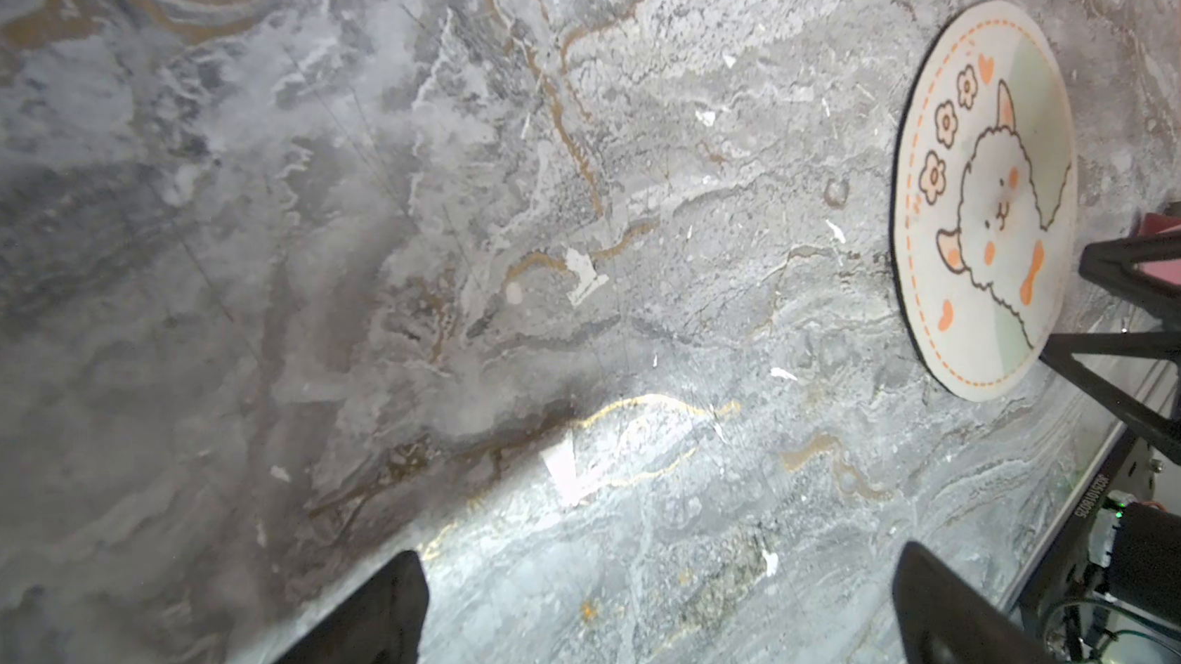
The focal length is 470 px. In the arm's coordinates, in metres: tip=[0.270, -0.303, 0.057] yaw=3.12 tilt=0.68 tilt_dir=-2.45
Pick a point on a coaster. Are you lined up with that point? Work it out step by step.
Coaster: pixel (988, 202)
Spot straight below the gripper: (582, 485)
Gap right in the image ≈ 0.210 m
Gap up in the image ≈ 0.088 m
Image right, in the arm's axes = (cos(yaw), sin(yaw)) = (cos(3.12), sin(3.12)) = (-1.000, 0.022)
Image up, in the arm's axes = (-sin(yaw), cos(yaw)) = (-0.022, -1.000)
Move = gap right × image right + gap up × image up = 0.210 × (-1.000, 0.022) + 0.088 × (-0.022, -1.000) = (-0.212, -0.083) m
Goal = tip + move = (0.270, -0.303) + (-0.212, -0.083) = (0.058, -0.386) m
Length of the move = √((-0.212)² + (-0.083)²) = 0.228 m
Lined up (within 0.02 m)? 0.228 ≥ 0.02, so no
